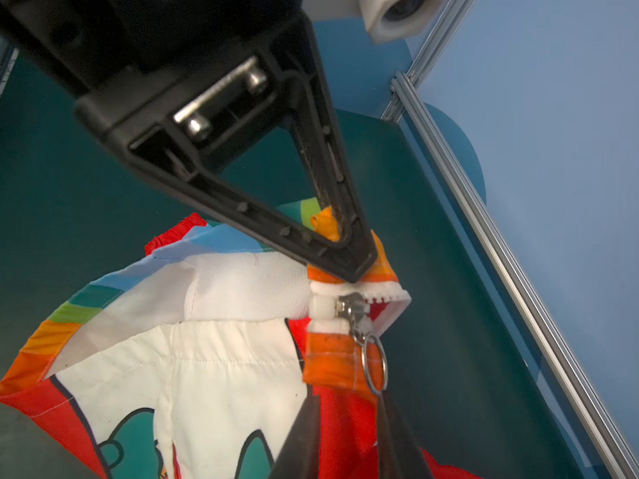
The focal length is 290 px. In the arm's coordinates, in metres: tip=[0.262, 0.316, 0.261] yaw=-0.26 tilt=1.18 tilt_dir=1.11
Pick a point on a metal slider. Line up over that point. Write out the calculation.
Metal slider: pixel (350, 308)
Spot straight below the gripper: (278, 434)
Error right in the image ~ 0.001 m
Error up in the image ~ 0.029 m
Image right, in the arm's axes = (cos(yaw), sin(yaw)) = (cos(-0.26), sin(-0.26)) = (0.966, -0.257)
Image up, in the arm's axes = (-sin(yaw), cos(yaw)) = (0.257, 0.966)
Move = error right * image right + error up * image up = 0.001 * (0.966, -0.257) + 0.029 * (0.257, 0.966) = (0.008, 0.028) m
Target = tip + move = (0.262, 0.316) + (0.008, 0.028) = (0.270, 0.344) m
Distance to move = sqrt(0.008**2 + 0.028**2) = 0.029 m
Lined up to begin with (within 0.02 m)? 0.029 >= 0.02, so no
